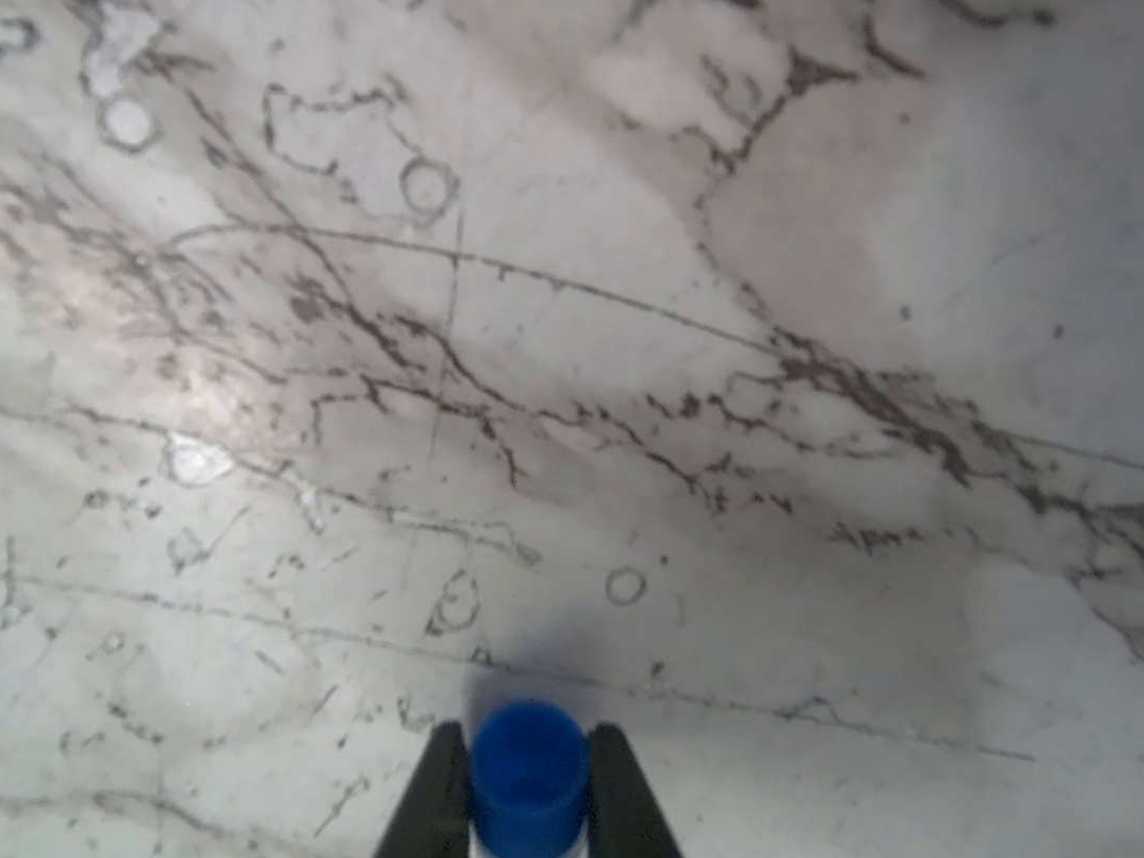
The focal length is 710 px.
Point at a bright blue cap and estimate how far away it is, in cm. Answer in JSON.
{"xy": [529, 758], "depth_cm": 8.4}
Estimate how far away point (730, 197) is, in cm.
7.5
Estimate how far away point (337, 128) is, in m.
0.070
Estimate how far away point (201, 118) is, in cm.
6.8
